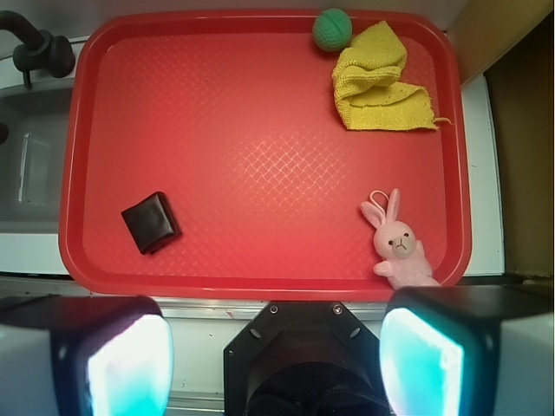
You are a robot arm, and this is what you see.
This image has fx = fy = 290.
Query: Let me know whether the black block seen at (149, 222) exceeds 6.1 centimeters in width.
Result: No
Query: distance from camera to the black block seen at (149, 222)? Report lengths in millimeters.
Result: About 280 millimeters
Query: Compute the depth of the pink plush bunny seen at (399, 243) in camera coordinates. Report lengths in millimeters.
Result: About 267 millimeters
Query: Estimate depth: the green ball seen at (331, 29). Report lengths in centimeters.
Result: About 27 centimeters
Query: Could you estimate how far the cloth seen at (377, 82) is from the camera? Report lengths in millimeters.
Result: About 278 millimeters
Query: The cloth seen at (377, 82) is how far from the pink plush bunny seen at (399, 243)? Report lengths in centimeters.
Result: About 16 centimeters
